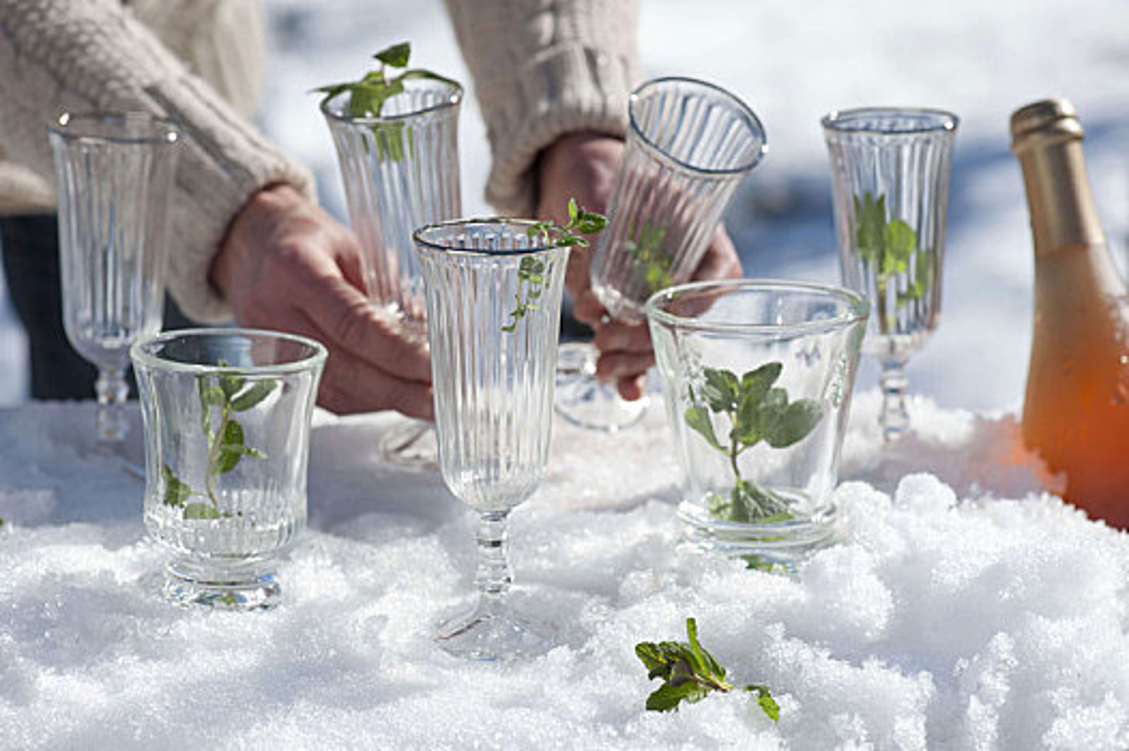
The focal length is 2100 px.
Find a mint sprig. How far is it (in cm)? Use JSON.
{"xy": [748, 432], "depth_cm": 90.6}
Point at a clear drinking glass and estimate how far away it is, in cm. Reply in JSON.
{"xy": [494, 400], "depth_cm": 84.5}
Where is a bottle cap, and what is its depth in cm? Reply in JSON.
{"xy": [1044, 123], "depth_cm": 100.8}
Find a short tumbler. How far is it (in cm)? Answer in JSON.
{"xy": [226, 455], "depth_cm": 87.2}
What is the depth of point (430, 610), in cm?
89.9
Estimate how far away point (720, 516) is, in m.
0.92
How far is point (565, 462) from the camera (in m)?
1.12
